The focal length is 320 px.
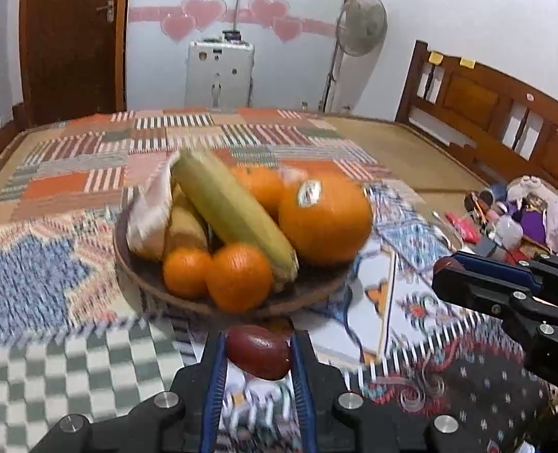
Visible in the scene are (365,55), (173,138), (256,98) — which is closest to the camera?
(173,138)

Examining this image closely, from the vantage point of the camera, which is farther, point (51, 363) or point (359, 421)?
point (51, 363)

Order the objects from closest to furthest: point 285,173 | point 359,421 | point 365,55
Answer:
point 359,421, point 285,173, point 365,55

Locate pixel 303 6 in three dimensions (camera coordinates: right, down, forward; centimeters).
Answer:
(19.3, -153.6, 181.2)

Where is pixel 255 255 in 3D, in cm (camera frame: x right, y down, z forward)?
(-1.3, 1.6, 17.4)

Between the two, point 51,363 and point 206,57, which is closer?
point 51,363

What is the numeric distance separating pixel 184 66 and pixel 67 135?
1166 mm

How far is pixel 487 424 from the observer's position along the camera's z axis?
0.475ft

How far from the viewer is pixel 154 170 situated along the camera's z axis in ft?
2.449

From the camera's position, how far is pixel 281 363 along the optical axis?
4.33 inches

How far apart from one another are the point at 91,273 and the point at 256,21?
211.1 cm

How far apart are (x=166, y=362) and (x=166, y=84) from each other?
6.798 ft

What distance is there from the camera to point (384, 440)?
59 millimetres

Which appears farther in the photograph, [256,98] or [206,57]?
[256,98]

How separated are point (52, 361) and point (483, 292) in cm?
24.5

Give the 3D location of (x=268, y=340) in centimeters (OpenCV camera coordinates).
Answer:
(-0.4, 4.2, 11.3)

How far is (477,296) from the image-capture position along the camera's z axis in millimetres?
128

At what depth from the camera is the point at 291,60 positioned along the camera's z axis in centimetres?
202.7

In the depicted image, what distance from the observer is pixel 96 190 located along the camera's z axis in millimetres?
642

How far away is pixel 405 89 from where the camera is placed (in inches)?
62.00

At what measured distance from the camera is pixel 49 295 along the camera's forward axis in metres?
0.187

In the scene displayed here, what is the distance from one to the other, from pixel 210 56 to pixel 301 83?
83.3 centimetres

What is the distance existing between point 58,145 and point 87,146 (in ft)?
0.440
